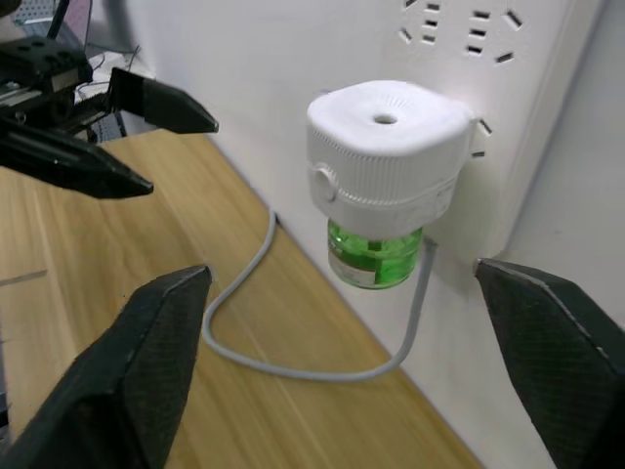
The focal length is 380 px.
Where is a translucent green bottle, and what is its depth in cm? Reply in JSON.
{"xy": [367, 264], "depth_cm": 17.3}
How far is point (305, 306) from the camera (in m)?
0.367
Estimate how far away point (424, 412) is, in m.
0.303
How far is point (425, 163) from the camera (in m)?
0.135
